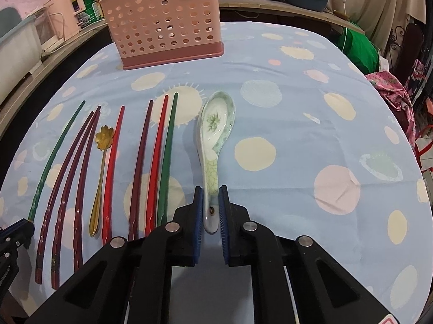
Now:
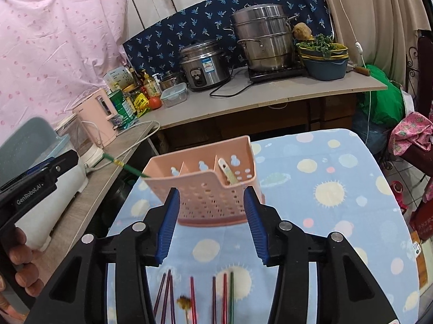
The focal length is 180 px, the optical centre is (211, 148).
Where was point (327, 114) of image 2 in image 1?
hidden
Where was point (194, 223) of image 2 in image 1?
[140, 63]
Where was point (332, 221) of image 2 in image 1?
[303, 67]
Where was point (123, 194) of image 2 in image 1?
hidden
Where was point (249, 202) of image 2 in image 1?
on the gripper
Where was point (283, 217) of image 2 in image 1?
[244, 56]
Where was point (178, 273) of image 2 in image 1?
[108, 108]
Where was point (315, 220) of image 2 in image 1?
[282, 63]
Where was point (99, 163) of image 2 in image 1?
[56, 49]
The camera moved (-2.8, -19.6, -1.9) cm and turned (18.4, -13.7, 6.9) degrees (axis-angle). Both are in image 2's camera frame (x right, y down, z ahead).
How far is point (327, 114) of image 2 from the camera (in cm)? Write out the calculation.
Match in image 1: hidden, so can't triangulate
Depth by eye ≈ 71.0 cm
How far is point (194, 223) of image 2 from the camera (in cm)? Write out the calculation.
Match in image 1: (140, 63)
Lens distortion: too large to triangulate
Depth by eye ≈ 34.5 cm
